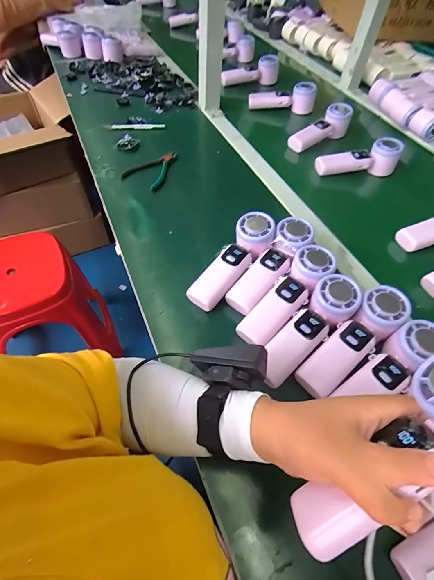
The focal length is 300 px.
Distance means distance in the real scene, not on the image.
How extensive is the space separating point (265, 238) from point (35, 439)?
1.152 ft

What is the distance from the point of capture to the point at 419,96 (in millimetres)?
791

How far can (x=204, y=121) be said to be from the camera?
29.02 inches

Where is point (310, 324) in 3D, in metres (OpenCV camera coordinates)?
(0.115, 0.043, 0.374)

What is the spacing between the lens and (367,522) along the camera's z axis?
0.186 m

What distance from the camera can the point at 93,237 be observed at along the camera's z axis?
4.713 ft

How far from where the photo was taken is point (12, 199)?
1.127m

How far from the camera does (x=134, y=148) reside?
65.0cm

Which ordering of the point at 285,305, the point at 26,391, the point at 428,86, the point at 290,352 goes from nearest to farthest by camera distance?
the point at 26,391, the point at 290,352, the point at 285,305, the point at 428,86

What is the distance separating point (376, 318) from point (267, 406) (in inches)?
8.09

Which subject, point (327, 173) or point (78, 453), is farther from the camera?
point (327, 173)

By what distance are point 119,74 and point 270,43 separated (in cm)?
64.7

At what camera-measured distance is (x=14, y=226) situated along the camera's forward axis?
48.76 inches

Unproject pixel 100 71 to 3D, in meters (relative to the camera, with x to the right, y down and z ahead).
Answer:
(-0.327, -0.612, 0.851)

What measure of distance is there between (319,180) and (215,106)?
0.325m

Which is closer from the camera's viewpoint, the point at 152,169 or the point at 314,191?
the point at 152,169

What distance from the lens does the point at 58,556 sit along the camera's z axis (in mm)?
153

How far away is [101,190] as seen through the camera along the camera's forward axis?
587 mm

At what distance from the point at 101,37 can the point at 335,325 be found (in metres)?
0.983

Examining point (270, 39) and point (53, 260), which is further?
point (270, 39)

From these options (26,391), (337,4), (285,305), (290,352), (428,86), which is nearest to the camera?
(26,391)

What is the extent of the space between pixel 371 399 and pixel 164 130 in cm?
70.4

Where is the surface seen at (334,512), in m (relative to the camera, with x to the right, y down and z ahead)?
(0.075, 0.142, 0.194)
